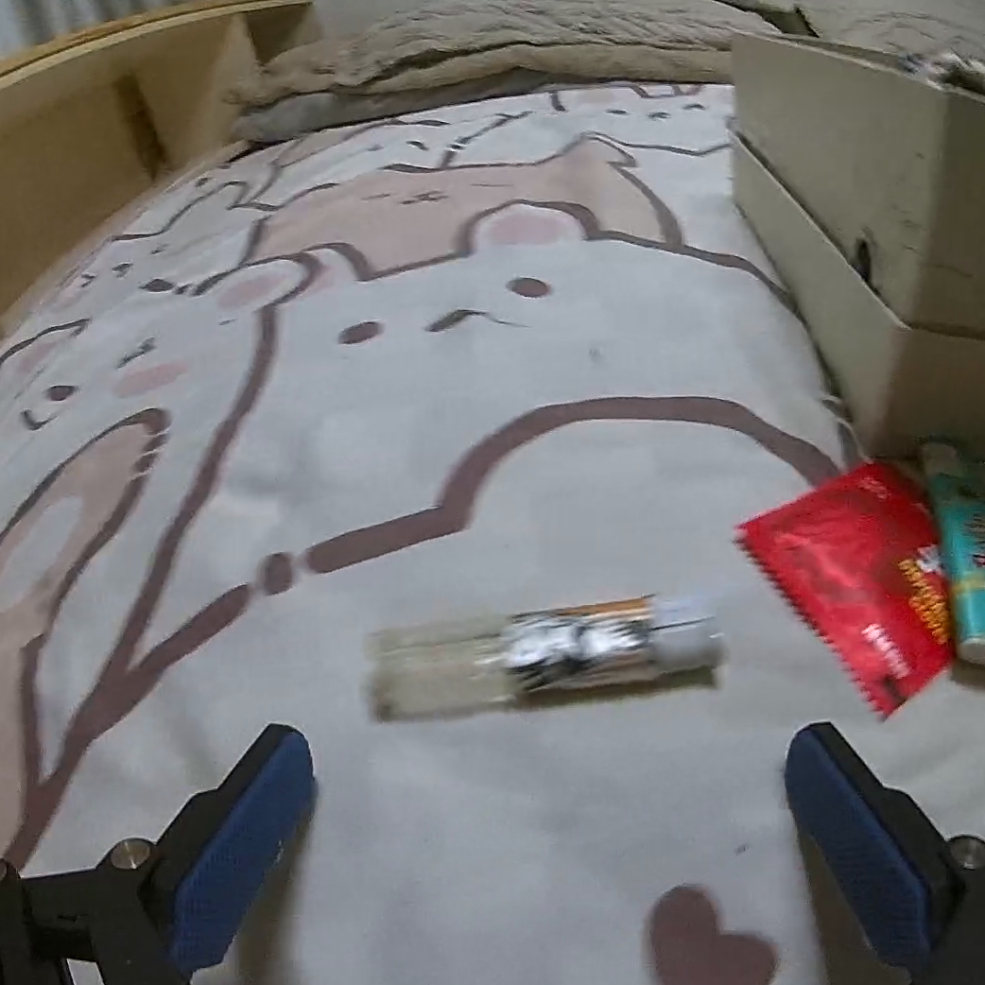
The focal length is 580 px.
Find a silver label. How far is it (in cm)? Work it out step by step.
Position in the image: (545, 654)
Endpoints: (504, 655), (650, 643)
Size in pixels = √((650 − 504)² + (655 − 643)²) = 146 px
True size ≈ 3.2 cm
Distance = focal length × true size ÷ size in pixels = 580 × 3.2 ÷ 146 = 12.7 cm
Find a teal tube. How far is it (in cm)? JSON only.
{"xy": [977, 568], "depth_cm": 11.8}
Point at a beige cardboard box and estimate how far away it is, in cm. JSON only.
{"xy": [977, 231], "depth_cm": 9.7}
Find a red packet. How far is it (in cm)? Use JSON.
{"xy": [853, 580], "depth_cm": 13.1}
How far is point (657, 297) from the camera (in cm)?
23.1
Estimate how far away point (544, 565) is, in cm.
14.7
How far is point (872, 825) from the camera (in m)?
0.072
